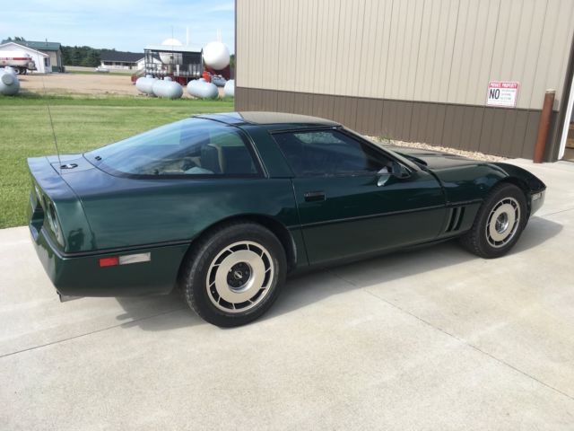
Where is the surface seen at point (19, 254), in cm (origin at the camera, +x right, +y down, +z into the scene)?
(-234, 34, 429)

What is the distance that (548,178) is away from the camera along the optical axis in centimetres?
804

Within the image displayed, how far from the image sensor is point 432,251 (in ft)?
15.1

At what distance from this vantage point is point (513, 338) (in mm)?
3113

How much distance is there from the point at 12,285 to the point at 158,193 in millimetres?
1704

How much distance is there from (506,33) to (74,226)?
9511mm

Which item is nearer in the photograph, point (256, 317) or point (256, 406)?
point (256, 406)

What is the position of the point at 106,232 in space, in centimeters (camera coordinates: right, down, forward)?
(-98, 9, 266)

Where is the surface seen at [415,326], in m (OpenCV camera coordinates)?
(0.84, 0.73, 3.22)

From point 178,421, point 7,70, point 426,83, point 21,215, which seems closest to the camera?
point 178,421

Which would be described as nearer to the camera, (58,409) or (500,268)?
(58,409)

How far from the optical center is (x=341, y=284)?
12.6 ft

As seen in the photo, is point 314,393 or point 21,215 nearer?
point 314,393

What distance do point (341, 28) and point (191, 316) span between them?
37.4 ft

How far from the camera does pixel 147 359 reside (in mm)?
2799

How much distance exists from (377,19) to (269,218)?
10.3 m

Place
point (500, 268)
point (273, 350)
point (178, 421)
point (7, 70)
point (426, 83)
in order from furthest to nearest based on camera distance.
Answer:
1. point (7, 70)
2. point (426, 83)
3. point (500, 268)
4. point (273, 350)
5. point (178, 421)

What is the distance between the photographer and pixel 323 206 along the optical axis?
336 centimetres

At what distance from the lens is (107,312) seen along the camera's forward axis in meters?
3.34

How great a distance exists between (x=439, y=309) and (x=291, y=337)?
1.13 metres

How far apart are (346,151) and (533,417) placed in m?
2.10

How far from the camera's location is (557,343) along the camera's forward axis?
3.06m

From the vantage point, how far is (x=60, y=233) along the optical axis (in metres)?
2.64
